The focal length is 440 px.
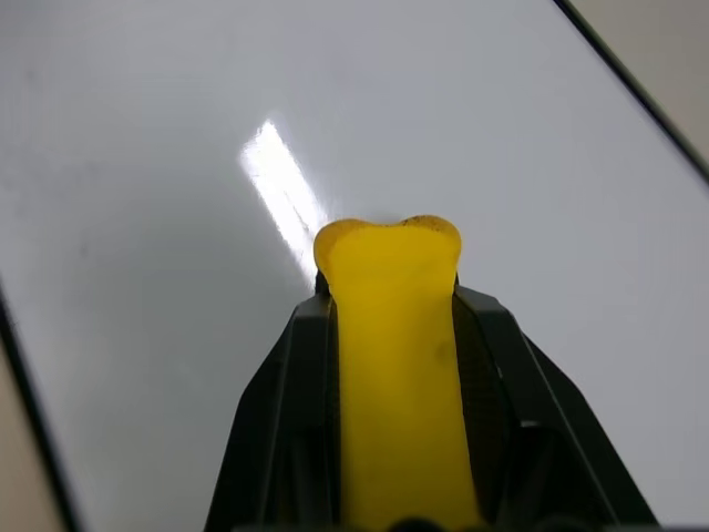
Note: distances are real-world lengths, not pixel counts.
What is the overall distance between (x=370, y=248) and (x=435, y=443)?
4.3cm

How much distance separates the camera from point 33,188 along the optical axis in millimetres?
120

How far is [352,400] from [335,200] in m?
0.066

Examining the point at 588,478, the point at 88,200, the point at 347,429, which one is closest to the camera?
the point at 588,478

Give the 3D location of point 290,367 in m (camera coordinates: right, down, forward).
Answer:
(-0.009, 0.016, 0.070)

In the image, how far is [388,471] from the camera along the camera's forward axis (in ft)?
0.249

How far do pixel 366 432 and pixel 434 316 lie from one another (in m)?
0.027

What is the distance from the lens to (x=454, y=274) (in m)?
0.100

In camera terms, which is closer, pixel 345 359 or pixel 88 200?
pixel 345 359

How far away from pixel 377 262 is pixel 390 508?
0.048 meters

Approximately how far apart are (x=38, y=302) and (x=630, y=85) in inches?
7.65

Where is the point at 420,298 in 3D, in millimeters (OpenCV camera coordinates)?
(15, 7, 93)

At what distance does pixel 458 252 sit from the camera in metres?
0.104

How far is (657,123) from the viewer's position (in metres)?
0.146

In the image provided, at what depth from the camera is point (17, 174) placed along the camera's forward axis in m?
0.119

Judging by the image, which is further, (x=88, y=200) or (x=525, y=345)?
(x=88, y=200)

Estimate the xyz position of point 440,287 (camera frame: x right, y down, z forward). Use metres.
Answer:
(0.020, 0.005, 0.095)

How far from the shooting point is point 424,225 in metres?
0.105

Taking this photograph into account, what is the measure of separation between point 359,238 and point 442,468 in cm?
5.0

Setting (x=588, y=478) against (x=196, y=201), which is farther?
(x=196, y=201)

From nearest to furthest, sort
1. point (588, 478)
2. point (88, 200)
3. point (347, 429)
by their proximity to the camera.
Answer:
point (588, 478) → point (347, 429) → point (88, 200)

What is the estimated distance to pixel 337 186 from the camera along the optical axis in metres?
0.131

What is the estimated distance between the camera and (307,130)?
0.134 metres
